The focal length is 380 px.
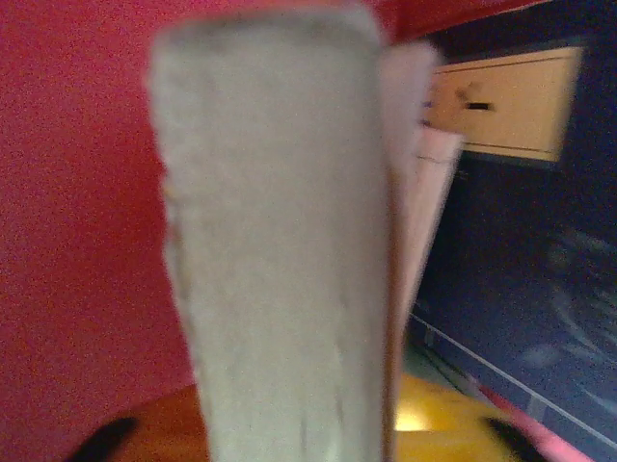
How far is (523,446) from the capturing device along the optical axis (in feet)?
0.183

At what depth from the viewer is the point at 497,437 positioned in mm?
58

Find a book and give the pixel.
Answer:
(275,241)
